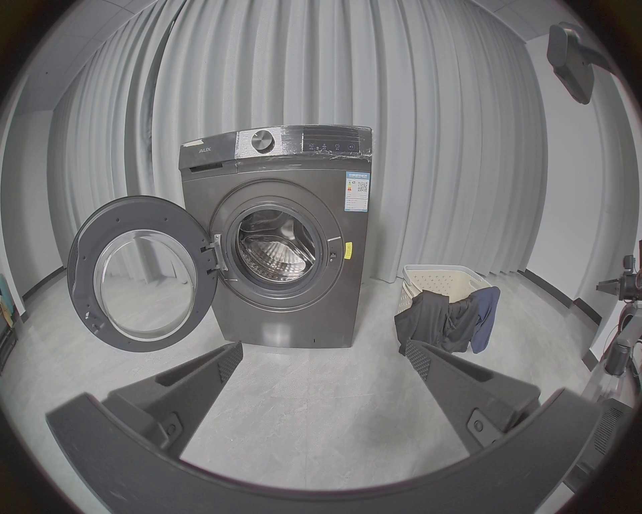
Now determine: the black garment at (434, 320) or the cream laundry basket at (440, 275), which is farther from the camera? The cream laundry basket.
Tell me the distance from the camera to the grey washing machine at (288, 242). [millimetres] Around 812 millimeters.
Using depth, how far is the grey washing machine at (288, 242) from the cream laundry basket at (440, 275), in millimetres? Around 755 millimeters.
